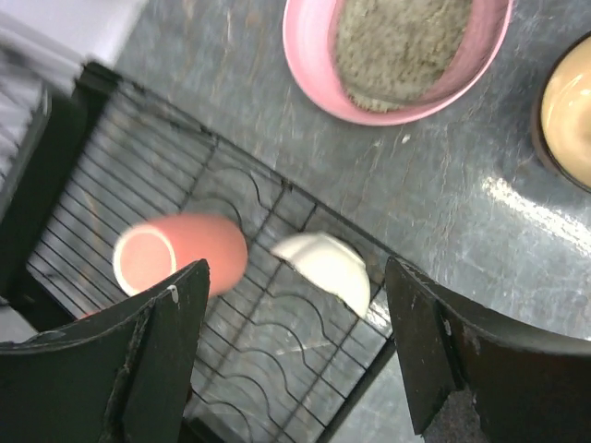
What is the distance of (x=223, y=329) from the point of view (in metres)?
0.399

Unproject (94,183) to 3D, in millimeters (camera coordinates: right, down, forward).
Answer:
(-254, -49, 443)

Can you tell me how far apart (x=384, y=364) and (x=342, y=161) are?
203 mm

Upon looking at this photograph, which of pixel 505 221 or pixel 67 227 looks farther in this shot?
pixel 67 227

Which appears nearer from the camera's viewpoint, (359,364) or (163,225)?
(163,225)

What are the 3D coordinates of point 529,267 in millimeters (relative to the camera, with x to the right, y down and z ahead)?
(202, 39, 317)

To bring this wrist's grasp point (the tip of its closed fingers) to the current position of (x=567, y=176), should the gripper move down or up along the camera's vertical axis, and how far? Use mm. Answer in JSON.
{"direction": "up", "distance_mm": 51}

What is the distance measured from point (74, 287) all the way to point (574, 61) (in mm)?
560

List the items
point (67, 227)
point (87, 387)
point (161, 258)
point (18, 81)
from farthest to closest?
point (67, 227)
point (18, 81)
point (161, 258)
point (87, 387)

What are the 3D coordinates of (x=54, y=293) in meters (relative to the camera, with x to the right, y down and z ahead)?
(-0.312, 0.090, 0.453)

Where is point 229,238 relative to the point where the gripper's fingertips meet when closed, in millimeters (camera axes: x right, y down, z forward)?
(-63, -4, 181)

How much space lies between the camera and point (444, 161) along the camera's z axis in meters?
0.336

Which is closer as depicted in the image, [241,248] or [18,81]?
[241,248]

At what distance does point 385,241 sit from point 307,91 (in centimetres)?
16.1

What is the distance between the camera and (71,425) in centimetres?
6.4

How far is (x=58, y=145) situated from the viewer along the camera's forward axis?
15.98 inches

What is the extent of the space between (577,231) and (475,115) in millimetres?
132

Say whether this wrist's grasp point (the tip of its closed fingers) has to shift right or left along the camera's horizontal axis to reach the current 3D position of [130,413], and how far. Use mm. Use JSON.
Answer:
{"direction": "left", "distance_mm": 37}

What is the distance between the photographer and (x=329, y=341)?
1.201 ft

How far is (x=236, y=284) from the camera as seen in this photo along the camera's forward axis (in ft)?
1.293

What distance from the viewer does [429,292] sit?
10.5 cm

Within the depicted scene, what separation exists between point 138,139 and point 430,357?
1.393 feet

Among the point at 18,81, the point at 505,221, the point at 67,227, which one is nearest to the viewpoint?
the point at 505,221

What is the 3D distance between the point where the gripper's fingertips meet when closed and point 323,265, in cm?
13.4

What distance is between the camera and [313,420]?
1.217ft

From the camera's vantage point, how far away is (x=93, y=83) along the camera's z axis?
395 millimetres

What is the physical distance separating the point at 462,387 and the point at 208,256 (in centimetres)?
24.2
